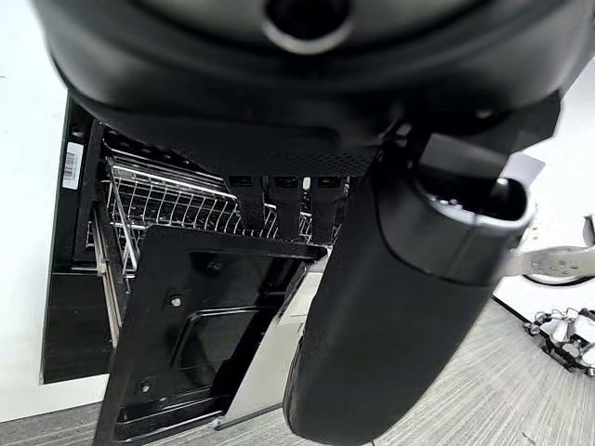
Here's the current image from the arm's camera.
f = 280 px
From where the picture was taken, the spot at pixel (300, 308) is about 26 cm away.
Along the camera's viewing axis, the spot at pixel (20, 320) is 40 cm out.
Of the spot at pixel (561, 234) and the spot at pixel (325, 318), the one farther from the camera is the spot at pixel (561, 234).
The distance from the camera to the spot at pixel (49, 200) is 34 cm.
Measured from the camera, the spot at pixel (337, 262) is 7 cm away.
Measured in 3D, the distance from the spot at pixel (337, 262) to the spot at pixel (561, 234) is 32 cm.
